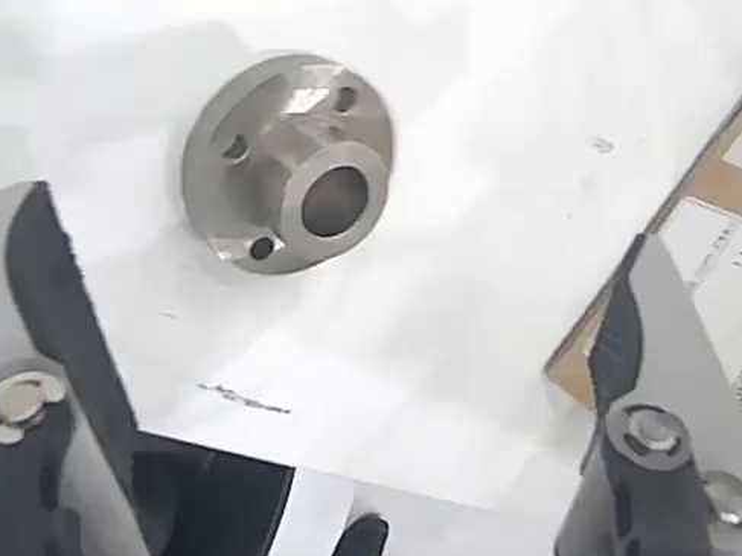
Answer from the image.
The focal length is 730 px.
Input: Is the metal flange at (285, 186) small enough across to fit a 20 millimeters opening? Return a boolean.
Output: False
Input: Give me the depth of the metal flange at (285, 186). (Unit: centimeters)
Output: 15.9
